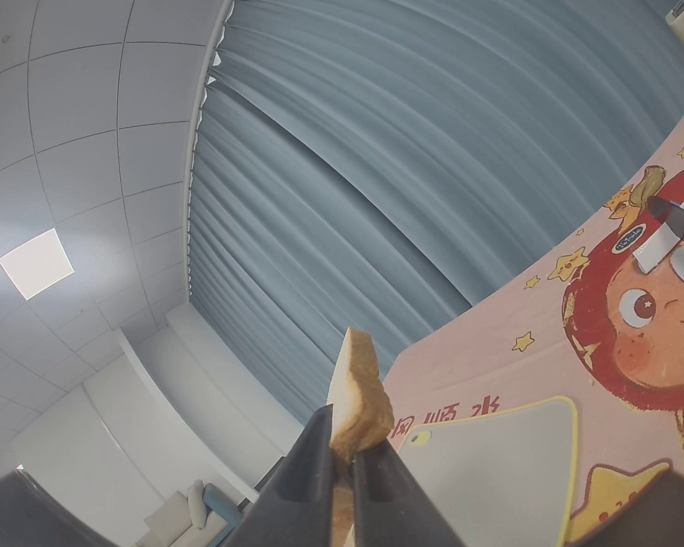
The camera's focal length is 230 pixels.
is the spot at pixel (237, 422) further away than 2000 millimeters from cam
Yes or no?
Yes.
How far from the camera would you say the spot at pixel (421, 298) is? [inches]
That's 45.0 inches.
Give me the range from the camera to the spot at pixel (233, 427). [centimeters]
Looks like 275.2 centimeters.
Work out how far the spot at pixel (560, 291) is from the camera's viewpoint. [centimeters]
It's 27.4 centimeters away.
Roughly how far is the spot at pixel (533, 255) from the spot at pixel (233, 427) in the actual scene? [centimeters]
It's about 379.5 centimeters.
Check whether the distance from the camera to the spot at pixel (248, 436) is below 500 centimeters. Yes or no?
Yes.
